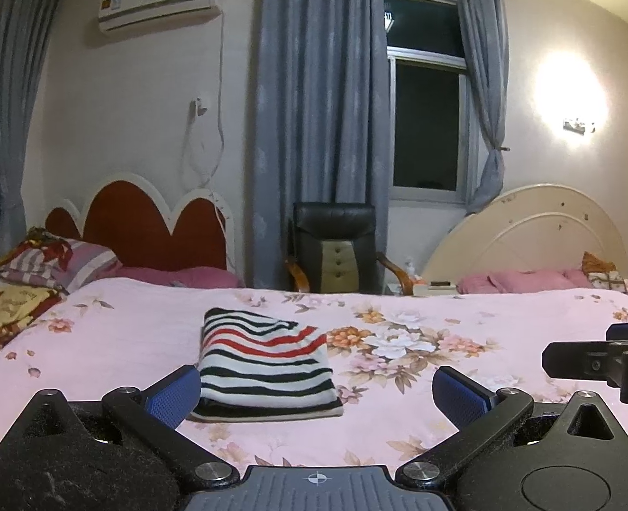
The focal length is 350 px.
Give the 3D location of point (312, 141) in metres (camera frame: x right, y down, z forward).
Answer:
(-0.012, -0.638, 1.912)

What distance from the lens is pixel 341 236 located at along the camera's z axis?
1888 mm

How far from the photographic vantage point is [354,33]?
174.6cm

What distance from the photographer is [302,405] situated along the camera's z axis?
46.1 cm

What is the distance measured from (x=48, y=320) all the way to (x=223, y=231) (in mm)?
1484

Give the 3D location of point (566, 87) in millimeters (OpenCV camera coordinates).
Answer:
(1791, -1255, 1853)

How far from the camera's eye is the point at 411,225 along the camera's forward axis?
2163 millimetres

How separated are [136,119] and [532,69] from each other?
262.7cm

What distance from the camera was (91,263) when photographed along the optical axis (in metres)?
1.607

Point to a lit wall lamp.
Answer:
[578, 125]

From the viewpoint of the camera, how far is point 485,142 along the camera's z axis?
1.997m

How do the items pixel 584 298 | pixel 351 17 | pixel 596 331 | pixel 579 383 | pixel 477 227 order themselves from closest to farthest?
pixel 579 383 → pixel 596 331 → pixel 584 298 → pixel 351 17 → pixel 477 227

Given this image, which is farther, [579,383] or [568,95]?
[568,95]

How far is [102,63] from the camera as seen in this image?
1818mm

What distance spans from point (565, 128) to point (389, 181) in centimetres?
143.3

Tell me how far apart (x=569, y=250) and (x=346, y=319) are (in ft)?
7.182

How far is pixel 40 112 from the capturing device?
180.7 cm

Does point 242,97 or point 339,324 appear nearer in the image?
point 339,324

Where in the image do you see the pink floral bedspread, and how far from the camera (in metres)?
[413, 303], 0.894 metres
